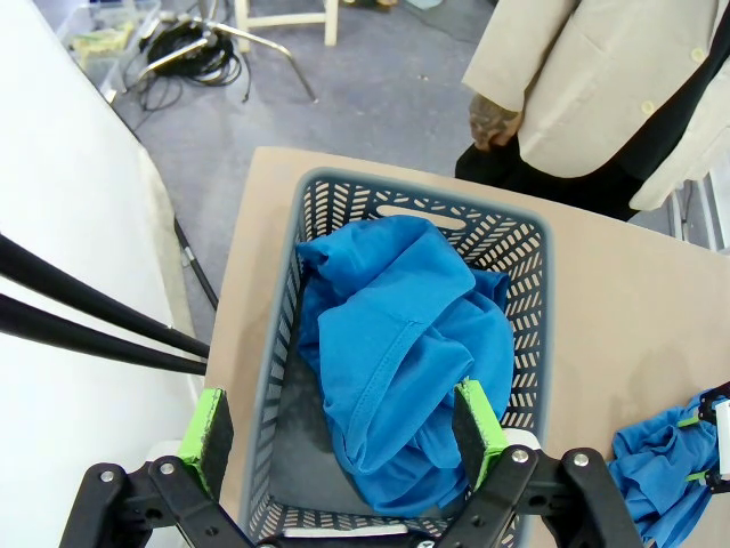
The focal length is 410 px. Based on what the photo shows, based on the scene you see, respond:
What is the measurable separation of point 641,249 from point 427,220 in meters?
0.37

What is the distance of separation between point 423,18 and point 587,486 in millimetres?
2077

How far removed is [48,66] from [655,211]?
7.864ft

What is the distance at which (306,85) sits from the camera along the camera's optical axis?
1404mm

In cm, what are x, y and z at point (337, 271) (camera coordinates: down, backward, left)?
(-0.8, -31.7, 1.6)

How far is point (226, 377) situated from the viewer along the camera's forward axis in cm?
38.7

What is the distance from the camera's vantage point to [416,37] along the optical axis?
1639 mm

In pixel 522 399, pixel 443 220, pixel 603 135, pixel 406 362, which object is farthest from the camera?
pixel 603 135

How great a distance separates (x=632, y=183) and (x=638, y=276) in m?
0.18

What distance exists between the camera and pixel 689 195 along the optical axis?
166.3 centimetres

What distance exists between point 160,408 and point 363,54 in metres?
1.52

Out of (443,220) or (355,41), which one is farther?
(355,41)

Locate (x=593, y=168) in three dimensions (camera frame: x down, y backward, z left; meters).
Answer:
(-0.182, -0.574, -0.378)

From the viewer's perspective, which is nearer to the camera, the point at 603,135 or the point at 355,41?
the point at 603,135

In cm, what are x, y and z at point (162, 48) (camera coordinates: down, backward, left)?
(-100.1, -144.3, 84.2)

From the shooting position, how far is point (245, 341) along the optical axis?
0.40 meters

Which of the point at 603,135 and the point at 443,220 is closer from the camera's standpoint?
the point at 443,220

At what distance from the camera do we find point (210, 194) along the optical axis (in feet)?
4.40

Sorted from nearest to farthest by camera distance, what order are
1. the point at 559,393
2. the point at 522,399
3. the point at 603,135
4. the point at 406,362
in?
1. the point at 406,362
2. the point at 522,399
3. the point at 559,393
4. the point at 603,135

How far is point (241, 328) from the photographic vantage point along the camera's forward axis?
40.2 centimetres

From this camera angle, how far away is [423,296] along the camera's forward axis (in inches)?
11.52

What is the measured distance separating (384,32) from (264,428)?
181.5 centimetres

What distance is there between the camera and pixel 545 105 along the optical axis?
537mm
